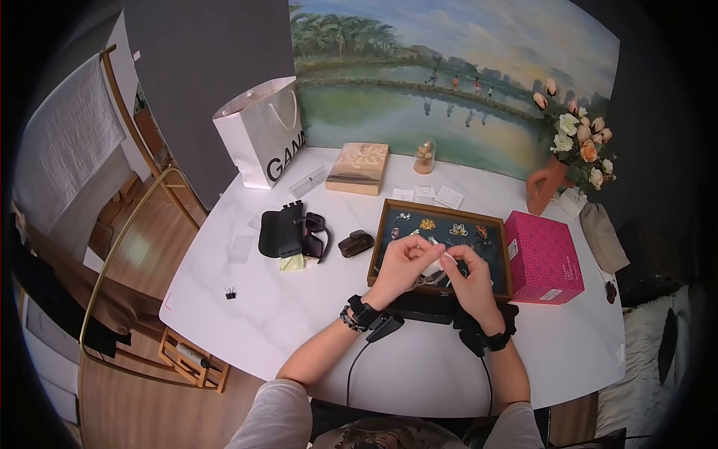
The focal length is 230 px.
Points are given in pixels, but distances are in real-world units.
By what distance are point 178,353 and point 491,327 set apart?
58.07 inches

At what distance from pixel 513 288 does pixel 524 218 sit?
0.639 ft

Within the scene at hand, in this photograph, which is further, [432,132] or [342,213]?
[432,132]

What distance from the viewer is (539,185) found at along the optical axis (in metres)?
0.605

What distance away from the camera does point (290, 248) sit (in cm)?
59.1

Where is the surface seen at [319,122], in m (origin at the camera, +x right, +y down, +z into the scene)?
(-0.165, -0.443, 0.816)

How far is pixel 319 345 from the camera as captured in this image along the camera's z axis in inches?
14.03

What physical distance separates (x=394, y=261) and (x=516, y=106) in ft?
2.316

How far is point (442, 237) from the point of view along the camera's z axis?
23.20 inches

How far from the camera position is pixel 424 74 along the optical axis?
581 millimetres

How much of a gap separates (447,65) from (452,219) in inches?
19.50

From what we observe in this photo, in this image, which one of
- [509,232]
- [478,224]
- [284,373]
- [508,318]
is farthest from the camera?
[478,224]

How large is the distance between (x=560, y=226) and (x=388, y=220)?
1.749ft

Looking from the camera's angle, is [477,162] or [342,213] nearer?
[342,213]

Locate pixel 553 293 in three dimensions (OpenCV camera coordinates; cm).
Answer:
(48.0, 14.6, 41.3)

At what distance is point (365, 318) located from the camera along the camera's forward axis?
13.98 inches

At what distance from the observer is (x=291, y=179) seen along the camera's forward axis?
2.527 ft

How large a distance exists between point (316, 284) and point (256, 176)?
454mm

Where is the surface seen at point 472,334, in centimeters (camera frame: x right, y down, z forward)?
(19.7, 17.6, 34.6)

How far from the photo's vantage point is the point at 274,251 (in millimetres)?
584

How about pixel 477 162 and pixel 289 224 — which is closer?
pixel 289 224

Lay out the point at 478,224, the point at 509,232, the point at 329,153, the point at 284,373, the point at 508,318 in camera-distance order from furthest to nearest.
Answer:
the point at 329,153
the point at 478,224
the point at 509,232
the point at 508,318
the point at 284,373

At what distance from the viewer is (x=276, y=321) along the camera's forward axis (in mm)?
486
